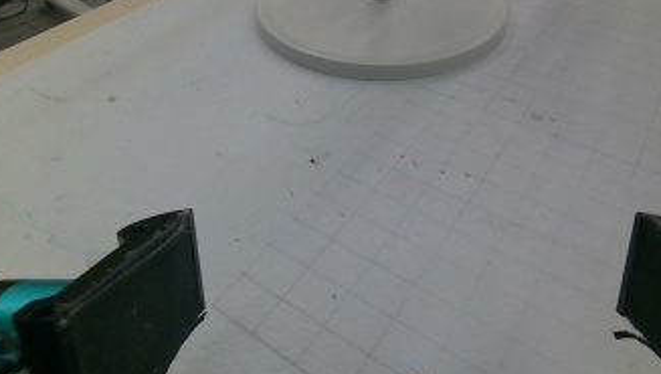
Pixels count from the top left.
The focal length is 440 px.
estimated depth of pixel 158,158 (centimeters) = 26.8
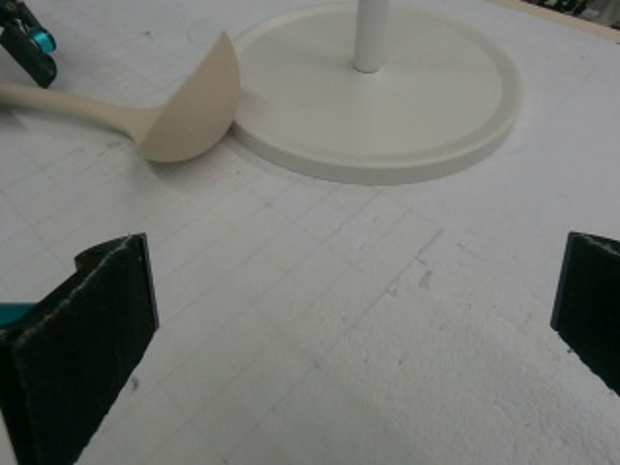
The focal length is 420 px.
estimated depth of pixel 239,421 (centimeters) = 15.2
